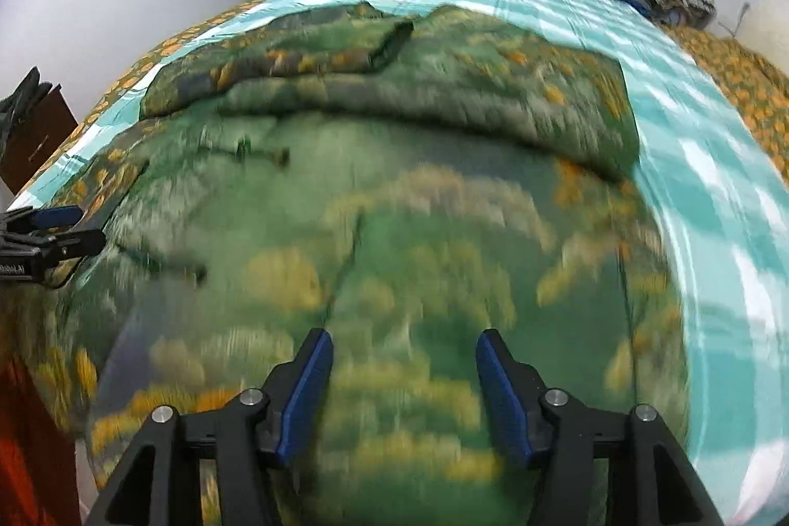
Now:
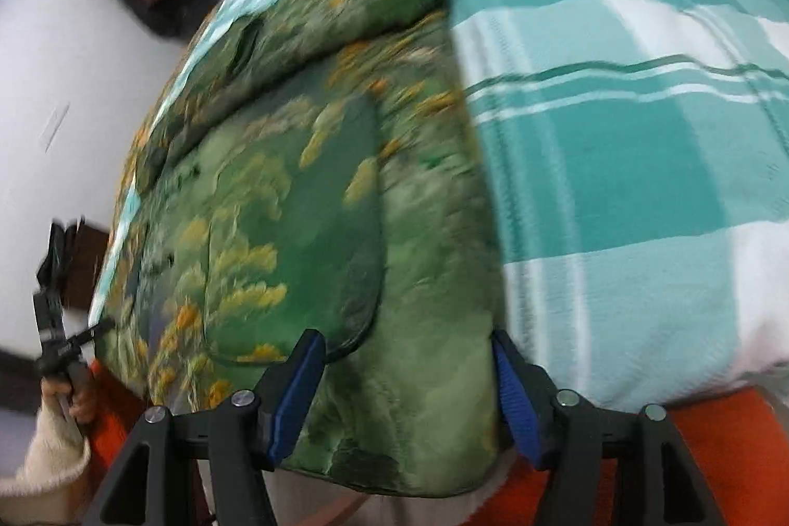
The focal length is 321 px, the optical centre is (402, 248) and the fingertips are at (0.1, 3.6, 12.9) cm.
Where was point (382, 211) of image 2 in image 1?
[639, 407]
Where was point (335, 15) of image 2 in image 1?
[569, 120]
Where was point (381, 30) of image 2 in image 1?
[594, 167]
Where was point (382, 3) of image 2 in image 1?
[614, 148]
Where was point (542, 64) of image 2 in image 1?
[704, 300]
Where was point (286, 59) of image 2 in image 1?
[501, 120]
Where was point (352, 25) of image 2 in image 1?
[584, 146]
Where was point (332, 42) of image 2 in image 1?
[554, 143]
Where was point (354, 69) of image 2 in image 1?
[585, 203]
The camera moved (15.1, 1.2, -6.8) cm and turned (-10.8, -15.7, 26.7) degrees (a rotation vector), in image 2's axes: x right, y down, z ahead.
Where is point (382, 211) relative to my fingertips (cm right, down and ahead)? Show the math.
In image 1: (639, 407)
Lens distortion: too large to triangulate
Depth ≈ 13.8 cm
Right of the camera = (x − centre x) × depth / focal length = (382 − 402) × 13.8 / 321 = -0.9 cm
Down from the camera = (y − centre y) × depth / focal length = (211 − 248) × 13.8 / 321 = -1.6 cm
Offset = (right, down, depth) − fingertips = (-0.9, -1.6, 13.8) − (0.1, 3.6, 12.9) = (-1.0, -5.2, 0.9) cm
Between the fingers? no
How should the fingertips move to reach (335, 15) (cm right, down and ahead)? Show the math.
In image 1: (569, 120)
Lens distortion: too large to triangulate
Depth ≈ 20.0 cm
Right of the camera ≈ -5.3 cm
Down from the camera ≈ -18.4 cm
Offset = (right, down, depth) − fingertips = (-5.3, -18.4, 20.0) − (0.1, 3.6, 12.9) = (-5.4, -22.0, 7.1) cm
Between the fingers? no
